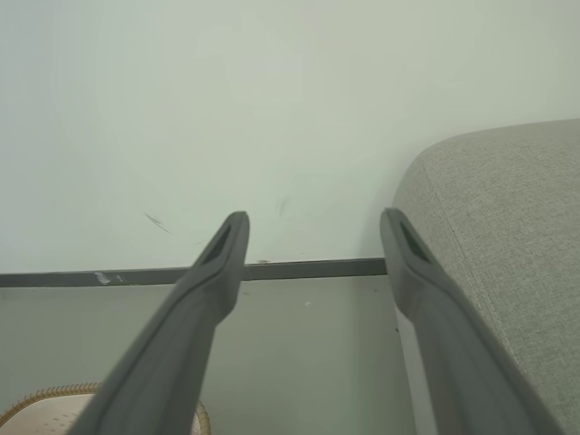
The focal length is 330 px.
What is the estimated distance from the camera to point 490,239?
250 millimetres

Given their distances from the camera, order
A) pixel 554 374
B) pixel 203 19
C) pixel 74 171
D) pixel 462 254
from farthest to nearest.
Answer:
1. pixel 74 171
2. pixel 203 19
3. pixel 462 254
4. pixel 554 374

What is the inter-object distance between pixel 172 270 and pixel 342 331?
1.266ft

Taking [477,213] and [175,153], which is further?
[175,153]

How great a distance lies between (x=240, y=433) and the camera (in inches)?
19.33

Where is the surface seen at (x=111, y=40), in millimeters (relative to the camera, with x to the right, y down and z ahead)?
(-239, -238, 439)

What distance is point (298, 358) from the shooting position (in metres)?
0.57

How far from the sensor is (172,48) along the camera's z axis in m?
0.44

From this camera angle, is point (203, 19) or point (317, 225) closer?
point (203, 19)

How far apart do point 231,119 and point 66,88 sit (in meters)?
0.25

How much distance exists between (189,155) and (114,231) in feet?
0.89

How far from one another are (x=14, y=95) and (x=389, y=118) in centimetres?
57.5

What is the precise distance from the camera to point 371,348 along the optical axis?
0.56 m

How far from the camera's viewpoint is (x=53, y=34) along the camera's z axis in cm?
44.3

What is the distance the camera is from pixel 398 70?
0.42 m

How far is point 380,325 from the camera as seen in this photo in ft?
1.95

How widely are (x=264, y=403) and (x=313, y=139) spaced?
0.41 metres

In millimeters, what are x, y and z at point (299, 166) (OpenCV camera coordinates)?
(15, -81, 532)

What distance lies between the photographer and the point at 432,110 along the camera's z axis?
446mm

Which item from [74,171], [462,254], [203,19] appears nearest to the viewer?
[462,254]

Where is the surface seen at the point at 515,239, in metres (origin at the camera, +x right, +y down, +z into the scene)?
(0.165, 0.017, 0.238)

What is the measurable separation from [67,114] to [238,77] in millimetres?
291

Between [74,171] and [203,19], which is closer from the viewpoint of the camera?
[203,19]
